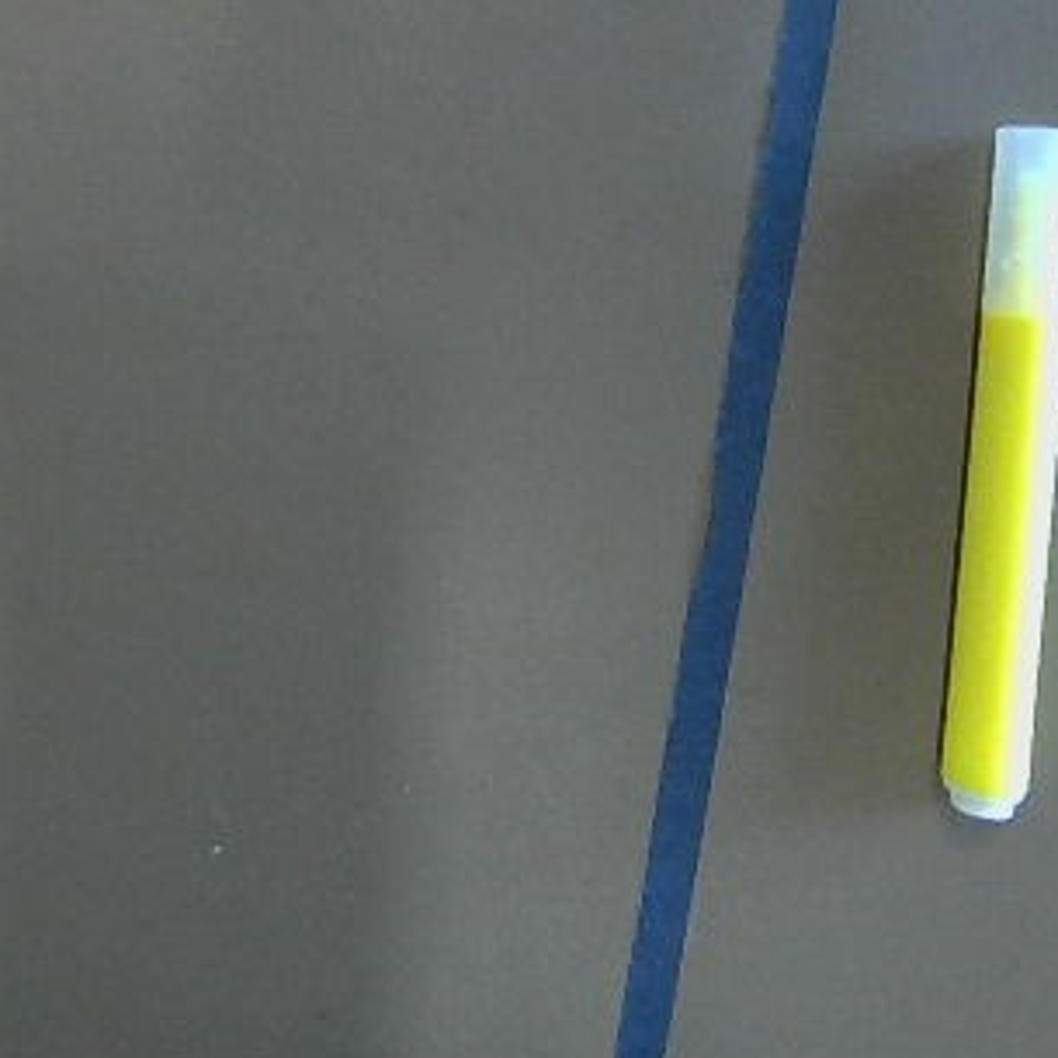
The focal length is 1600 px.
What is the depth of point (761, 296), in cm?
31.9
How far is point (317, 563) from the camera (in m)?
0.332
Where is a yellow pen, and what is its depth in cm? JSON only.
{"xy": [1035, 161], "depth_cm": 30.2}
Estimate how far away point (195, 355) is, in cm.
33.3
